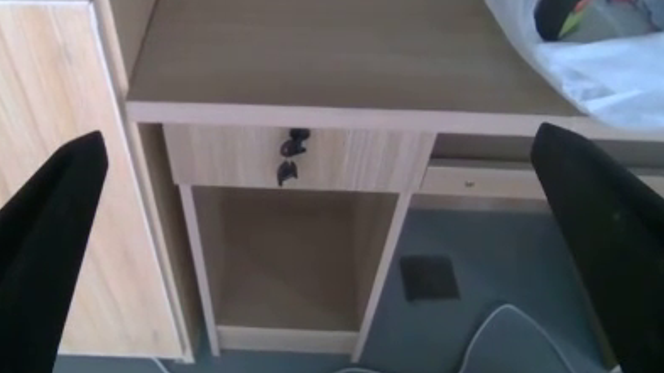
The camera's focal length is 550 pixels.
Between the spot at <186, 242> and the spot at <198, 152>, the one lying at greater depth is the spot at <186, 242>.
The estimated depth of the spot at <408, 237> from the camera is 125.5 centimeters.
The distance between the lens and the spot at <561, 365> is 112.9 centimeters.
